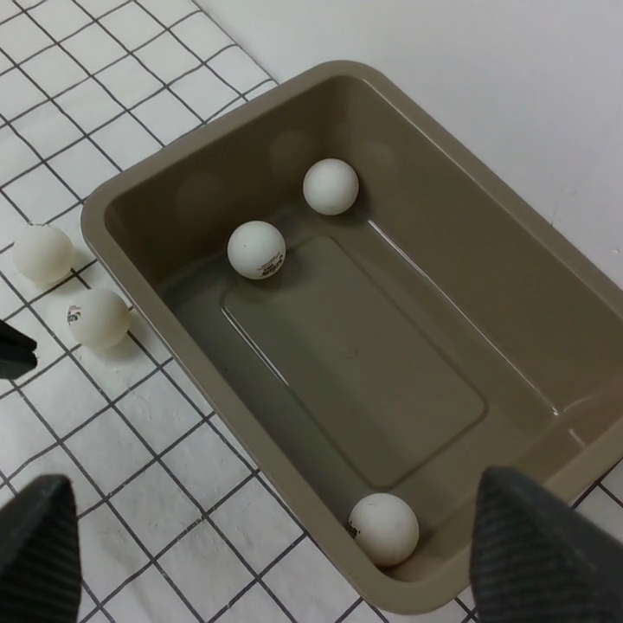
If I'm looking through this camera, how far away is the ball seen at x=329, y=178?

21.9 inches

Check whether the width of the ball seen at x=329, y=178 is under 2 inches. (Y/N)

Y

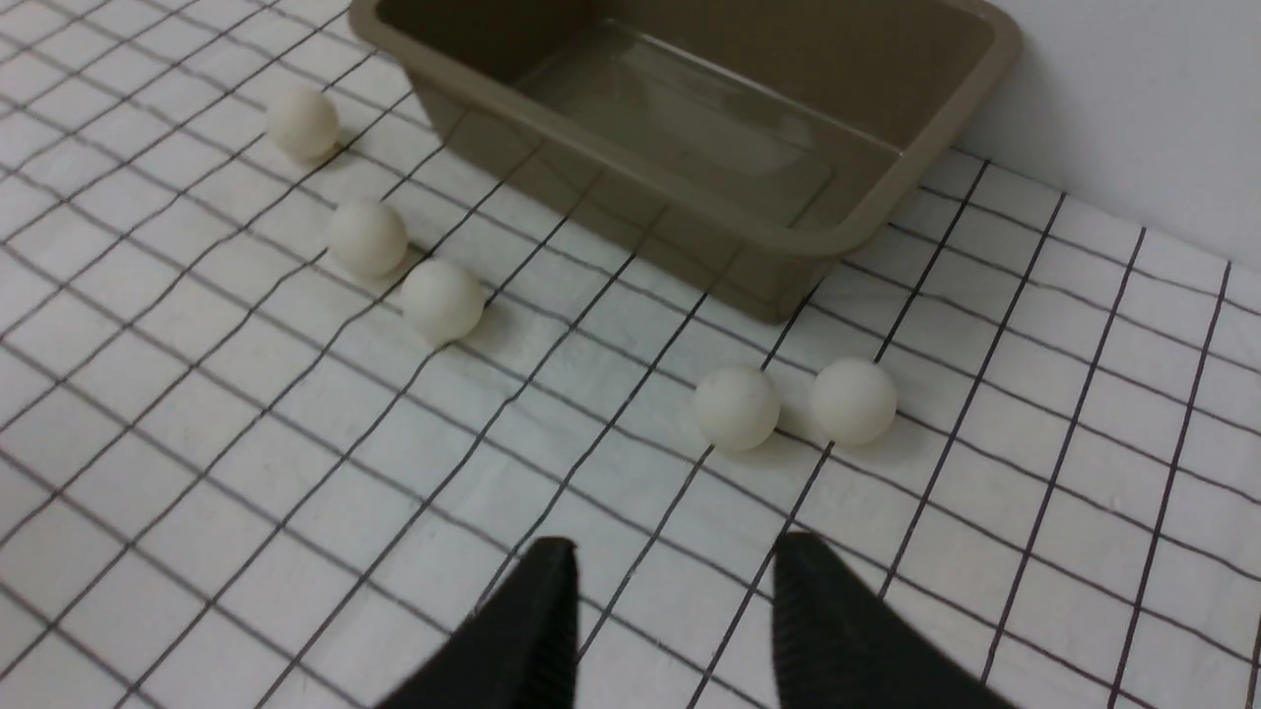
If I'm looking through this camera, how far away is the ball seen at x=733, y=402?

15.5 inches

